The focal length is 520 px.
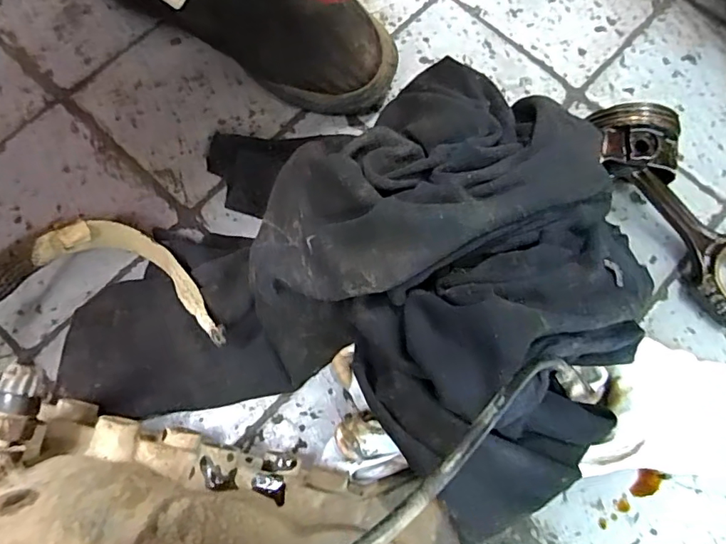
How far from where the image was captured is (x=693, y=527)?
34.3 cm

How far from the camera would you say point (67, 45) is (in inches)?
17.91

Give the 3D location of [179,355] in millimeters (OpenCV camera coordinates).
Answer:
(-128, 59, 357)

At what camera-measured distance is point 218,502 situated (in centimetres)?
26.5

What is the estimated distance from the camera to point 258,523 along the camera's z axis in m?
0.257

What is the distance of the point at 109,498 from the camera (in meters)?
0.243

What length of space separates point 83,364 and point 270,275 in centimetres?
15.0

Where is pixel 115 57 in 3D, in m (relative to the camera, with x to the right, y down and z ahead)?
(-0.211, -0.181, 0.451)

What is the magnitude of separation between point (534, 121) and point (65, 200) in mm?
351

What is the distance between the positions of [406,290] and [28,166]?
0.334 metres

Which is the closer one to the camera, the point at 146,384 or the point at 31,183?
the point at 146,384

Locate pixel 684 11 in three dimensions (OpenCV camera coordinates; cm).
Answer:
(29.5, -23.8, 48.8)

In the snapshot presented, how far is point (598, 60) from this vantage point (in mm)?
472

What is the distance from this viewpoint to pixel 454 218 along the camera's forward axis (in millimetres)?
269

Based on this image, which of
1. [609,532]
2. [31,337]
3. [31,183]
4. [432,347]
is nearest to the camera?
[432,347]

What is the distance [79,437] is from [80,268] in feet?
0.468

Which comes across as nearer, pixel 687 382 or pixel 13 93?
pixel 687 382

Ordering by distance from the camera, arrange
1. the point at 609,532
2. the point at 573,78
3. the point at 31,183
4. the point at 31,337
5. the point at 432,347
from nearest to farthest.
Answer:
the point at 432,347
the point at 609,532
the point at 31,337
the point at 31,183
the point at 573,78

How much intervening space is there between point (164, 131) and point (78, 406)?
231 mm

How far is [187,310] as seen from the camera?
1.152 feet

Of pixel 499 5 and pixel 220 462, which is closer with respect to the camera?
pixel 220 462

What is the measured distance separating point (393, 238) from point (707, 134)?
0.349 m

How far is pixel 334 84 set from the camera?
417 millimetres
